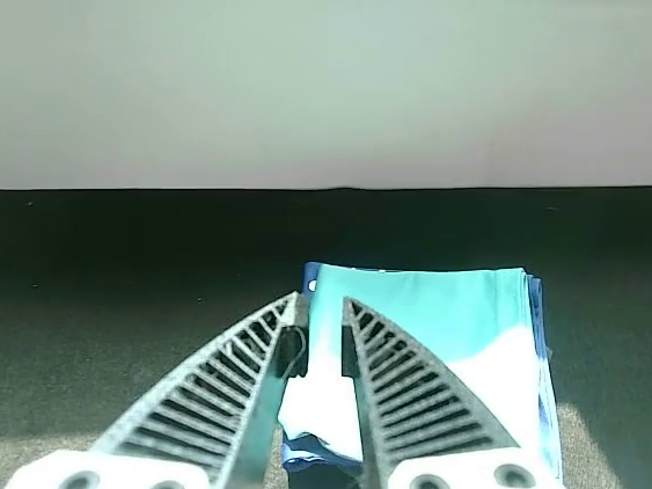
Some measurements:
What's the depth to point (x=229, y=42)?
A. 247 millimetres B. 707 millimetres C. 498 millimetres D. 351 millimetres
D. 351 millimetres
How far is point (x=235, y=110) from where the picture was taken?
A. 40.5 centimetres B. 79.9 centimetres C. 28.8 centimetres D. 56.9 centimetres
A. 40.5 centimetres
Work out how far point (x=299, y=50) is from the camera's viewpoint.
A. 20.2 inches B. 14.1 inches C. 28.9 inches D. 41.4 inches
B. 14.1 inches
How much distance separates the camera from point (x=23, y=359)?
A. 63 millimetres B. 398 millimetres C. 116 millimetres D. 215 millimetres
B. 398 millimetres
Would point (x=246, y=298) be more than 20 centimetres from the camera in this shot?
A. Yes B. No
A. Yes
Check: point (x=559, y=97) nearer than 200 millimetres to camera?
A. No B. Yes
A. No
